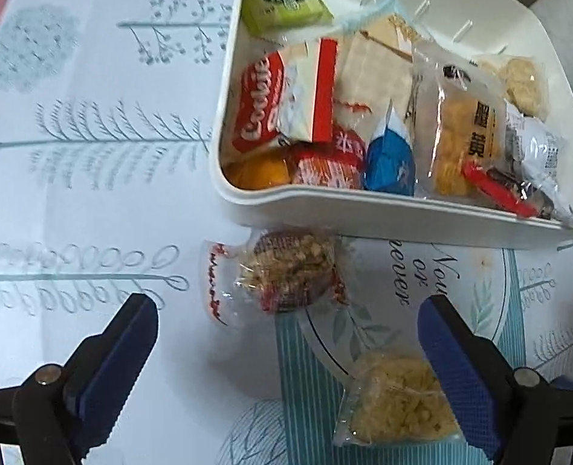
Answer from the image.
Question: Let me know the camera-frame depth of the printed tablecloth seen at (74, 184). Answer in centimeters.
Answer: 19.6 centimeters.

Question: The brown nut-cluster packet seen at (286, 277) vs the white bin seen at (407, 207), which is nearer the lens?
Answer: The white bin.

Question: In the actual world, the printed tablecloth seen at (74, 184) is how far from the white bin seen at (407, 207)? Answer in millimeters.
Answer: 185 millimeters.

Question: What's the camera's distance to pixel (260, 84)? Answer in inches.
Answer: 7.9 inches.

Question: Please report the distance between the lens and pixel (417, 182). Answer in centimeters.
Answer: 22.9 centimeters.

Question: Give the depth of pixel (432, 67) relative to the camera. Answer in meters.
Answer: 0.216 meters.

